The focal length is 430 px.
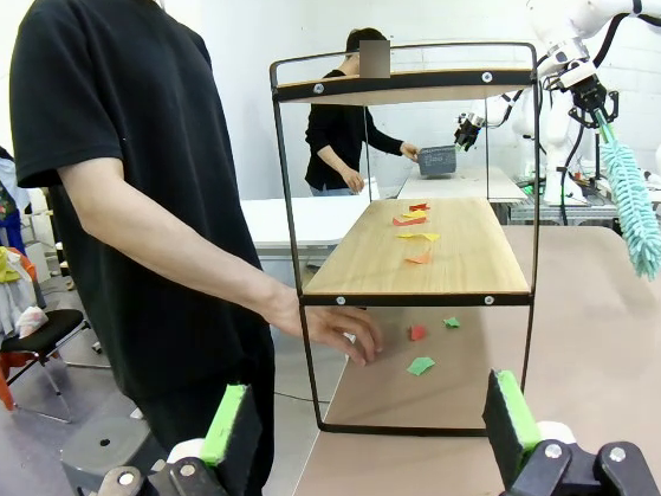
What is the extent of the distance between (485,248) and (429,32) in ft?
10.587

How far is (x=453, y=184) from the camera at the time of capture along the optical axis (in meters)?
2.054

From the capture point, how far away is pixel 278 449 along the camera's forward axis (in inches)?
61.05

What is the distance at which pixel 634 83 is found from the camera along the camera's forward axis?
2.748 metres

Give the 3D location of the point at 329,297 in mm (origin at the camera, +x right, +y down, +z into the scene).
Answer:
(-1, 44, 374)

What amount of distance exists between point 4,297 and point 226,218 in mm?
1745

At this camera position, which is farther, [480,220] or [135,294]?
[480,220]

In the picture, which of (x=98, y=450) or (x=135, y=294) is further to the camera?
(x=98, y=450)

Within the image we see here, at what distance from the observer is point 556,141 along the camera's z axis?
1.809m

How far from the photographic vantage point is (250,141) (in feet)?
7.938

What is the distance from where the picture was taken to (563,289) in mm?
677

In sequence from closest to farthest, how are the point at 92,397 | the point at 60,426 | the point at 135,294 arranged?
the point at 135,294 < the point at 60,426 < the point at 92,397

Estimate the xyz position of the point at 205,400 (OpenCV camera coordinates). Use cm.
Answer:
(-18.3, 22.1, 57.8)

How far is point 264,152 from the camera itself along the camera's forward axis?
2.617m

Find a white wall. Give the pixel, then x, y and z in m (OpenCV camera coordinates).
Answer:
(254,40), at (-0.471, -1.283, 2.420)

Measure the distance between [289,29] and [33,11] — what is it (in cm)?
298.3

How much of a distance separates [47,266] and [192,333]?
2.893 meters

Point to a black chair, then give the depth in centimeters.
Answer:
[47, 330], 163.8 centimeters

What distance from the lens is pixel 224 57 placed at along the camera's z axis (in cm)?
206.1
